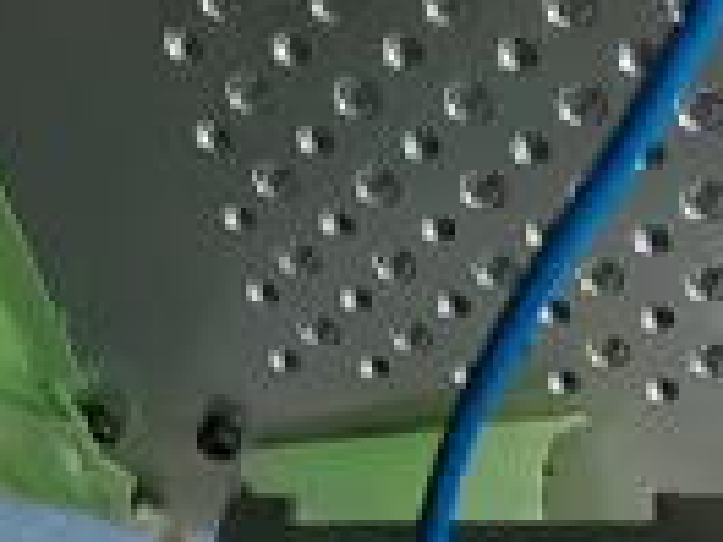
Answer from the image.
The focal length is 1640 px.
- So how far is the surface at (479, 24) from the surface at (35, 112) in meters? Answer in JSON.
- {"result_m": 0.092}
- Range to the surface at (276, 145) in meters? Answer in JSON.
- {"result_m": 0.304}
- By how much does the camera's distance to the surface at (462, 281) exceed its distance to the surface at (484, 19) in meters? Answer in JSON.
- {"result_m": 0.044}
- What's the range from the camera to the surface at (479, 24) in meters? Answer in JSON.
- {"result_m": 0.273}
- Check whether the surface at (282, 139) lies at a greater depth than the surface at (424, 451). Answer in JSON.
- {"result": false}
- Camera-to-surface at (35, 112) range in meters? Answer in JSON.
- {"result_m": 0.316}
